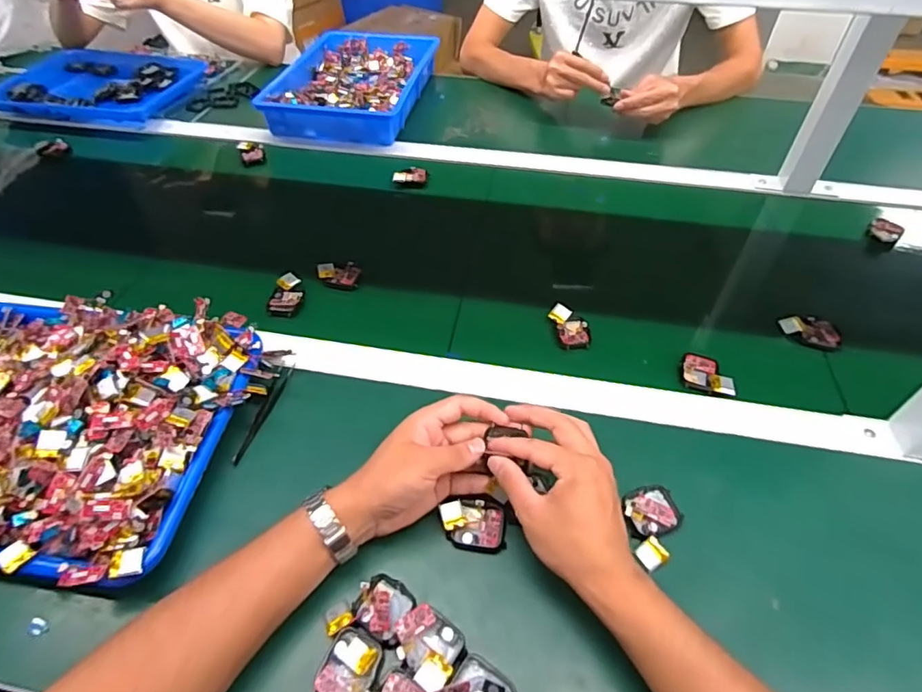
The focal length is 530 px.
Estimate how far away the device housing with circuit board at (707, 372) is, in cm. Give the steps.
Edges: (679, 370), (734, 385)
True size across the view ≈ 6.0 cm
Size in pixels = √((734 - 679)² + (385 - 370)²) = 57 px
Distance = focal length · true size / size in pixels = 530 · 6.0 / 57 = 55.8 cm
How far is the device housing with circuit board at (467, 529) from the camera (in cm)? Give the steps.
Edges: (440, 524), (506, 524)
True size across the view ≈ 5.5 cm
Size in pixels = 506 - 440 = 66 px
Distance = focal length · true size / size in pixels = 530 · 5.5 / 66 = 44.2 cm
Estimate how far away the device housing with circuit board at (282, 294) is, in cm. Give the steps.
Edges: (288, 272), (288, 317)
True size across the view ≈ 5.5 cm
Size in pixels = 317 - 272 = 45 px
Distance = focal length · true size / size in pixels = 530 · 5.5 / 45 = 64.8 cm
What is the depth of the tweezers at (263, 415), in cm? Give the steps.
Edges: (289, 367), (232, 464)
True size across the view ≈ 11.3 cm
Size in pixels = √((289 - 232)² + (464 - 367)²) = 113 px
Distance = focal length · true size / size in pixels = 530 · 11.3 / 113 = 53.0 cm
